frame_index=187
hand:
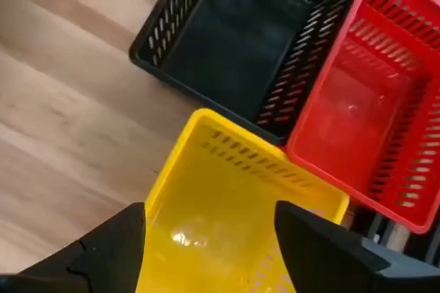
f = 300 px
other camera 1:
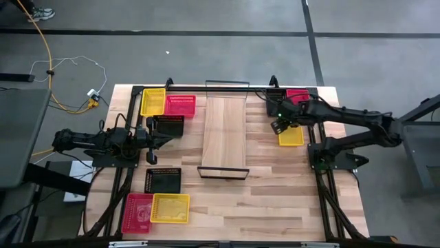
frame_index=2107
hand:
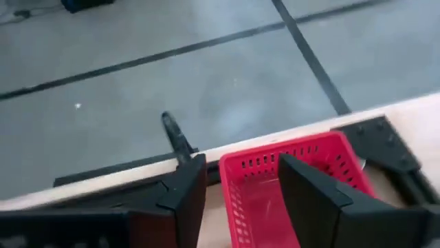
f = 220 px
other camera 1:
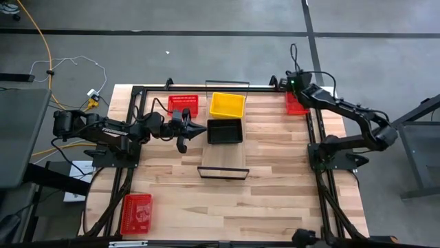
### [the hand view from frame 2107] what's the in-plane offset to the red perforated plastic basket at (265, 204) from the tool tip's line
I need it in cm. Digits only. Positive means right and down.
(+3.0, +10.0)

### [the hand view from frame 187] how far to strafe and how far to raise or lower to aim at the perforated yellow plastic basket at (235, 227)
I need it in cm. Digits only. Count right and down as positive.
(+2.8, +7.6)

